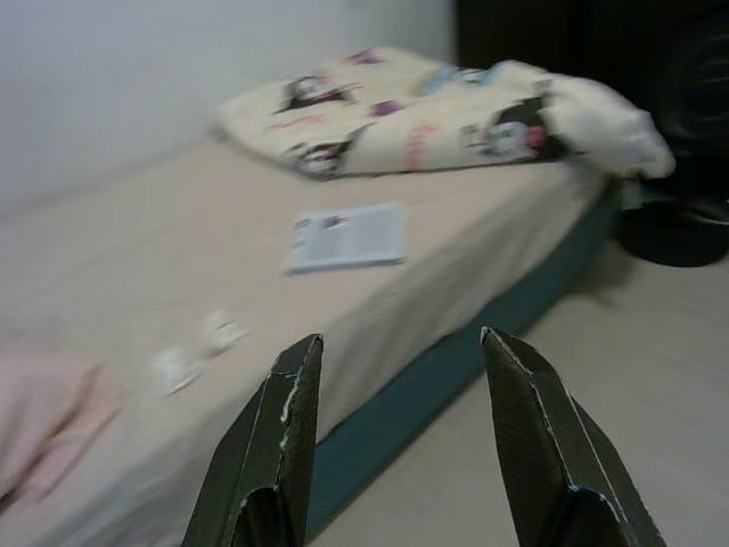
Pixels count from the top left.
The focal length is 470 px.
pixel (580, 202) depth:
1.01 metres
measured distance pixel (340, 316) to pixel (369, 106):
0.72 metres
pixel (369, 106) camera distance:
1.22 metres
